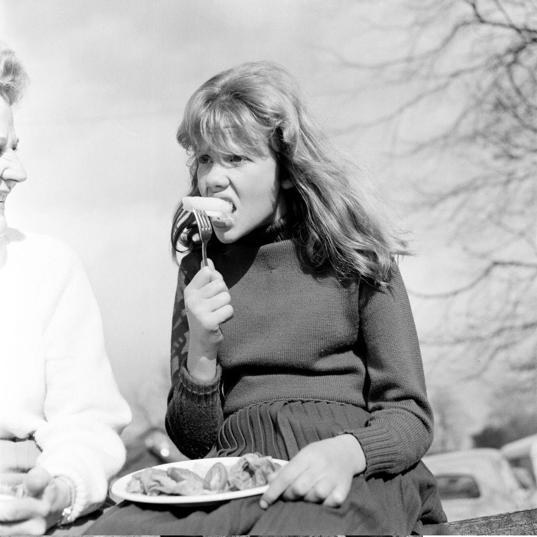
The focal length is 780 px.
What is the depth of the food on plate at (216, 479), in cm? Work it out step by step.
Opposite edges: (217, 462), (217, 492)
Actual size ≈ 4.6 cm
Size in pixels = 492 − 462 = 30 px
Depth = focal length × actual size / size in pixels = 780 × 4.6 / 30 = 119.6 cm
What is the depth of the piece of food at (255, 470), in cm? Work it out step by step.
Opposite edges: (227, 476), (277, 466)
Actual size ≈ 8.0 cm
Size in pixels = √((277 − 227)² + (476 − 466)²) = 51 px
Depth = focal length × actual size / size in pixels = 780 × 8.0 / 51 = 122.4 cm
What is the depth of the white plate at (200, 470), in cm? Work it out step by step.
Opposite edges: (113, 481), (285, 464)
Actual size ≈ 25.3 cm
Size in pixels = √((285 − 113)² + (481 − 464)²) = 173 px
Depth = focal length × actual size / size in pixels = 780 × 25.3 / 173 = 114.1 cm
